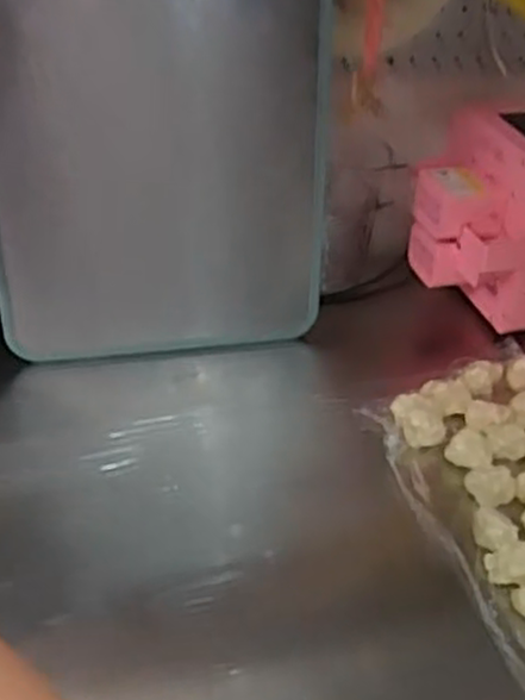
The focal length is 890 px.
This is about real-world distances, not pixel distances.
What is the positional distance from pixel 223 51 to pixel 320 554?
0.601 metres

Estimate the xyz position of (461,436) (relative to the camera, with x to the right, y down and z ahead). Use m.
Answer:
(0.167, 0.073, 0.731)

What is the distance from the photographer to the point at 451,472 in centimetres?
73.4

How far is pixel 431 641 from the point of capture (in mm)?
1049

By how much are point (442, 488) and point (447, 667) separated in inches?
16.34

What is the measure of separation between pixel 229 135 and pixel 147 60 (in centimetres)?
9.1

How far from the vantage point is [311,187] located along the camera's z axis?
2.644 ft

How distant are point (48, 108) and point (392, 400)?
15.02 inches

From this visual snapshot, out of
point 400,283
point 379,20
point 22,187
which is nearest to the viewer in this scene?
point 379,20

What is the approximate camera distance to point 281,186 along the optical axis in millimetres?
806

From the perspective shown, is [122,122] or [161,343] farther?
[161,343]

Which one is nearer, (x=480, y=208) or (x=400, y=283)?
(x=480, y=208)

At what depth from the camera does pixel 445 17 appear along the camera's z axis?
89.8cm

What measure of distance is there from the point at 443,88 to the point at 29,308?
19.18 inches

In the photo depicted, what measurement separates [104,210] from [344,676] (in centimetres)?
64.1

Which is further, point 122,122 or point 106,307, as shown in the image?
point 106,307

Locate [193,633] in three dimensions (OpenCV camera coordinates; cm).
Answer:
(-8.7, 36.2, 112.2)

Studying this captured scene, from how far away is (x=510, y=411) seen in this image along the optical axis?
768 millimetres

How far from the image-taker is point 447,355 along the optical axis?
91.0cm

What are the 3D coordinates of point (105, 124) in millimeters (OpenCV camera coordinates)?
(-130, -188, 772)

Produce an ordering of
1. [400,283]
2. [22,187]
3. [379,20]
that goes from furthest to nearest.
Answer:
[400,283], [22,187], [379,20]

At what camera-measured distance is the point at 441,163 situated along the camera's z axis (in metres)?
0.881

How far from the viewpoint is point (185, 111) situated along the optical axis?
0.765 meters
